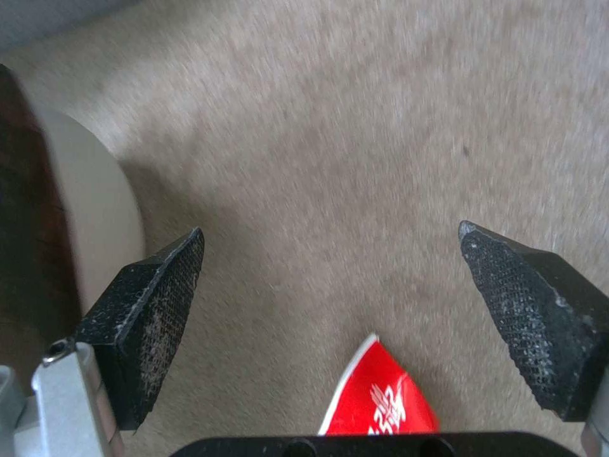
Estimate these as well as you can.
Operator: What depth does the camera see the point at [575, 315] at? A rough figure will do.
Robot: 71mm
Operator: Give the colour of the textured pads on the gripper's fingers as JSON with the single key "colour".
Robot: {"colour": "black"}
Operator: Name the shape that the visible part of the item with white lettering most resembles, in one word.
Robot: Triangle
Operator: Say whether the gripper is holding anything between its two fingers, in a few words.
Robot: No, it's empty.
Operator: Please compare the point at [37, 94] and the point at [47, 398] and say which is nearer to the camera.
Robot: the point at [47, 398]
Operator: In this picture, how far from the camera is the red wrapper @ [381, 400]? A rough figure will do.
Robot: 185mm
Operator: Give me the range from the camera to the point at [117, 299]. A rough figure will do.
Robot: 83mm
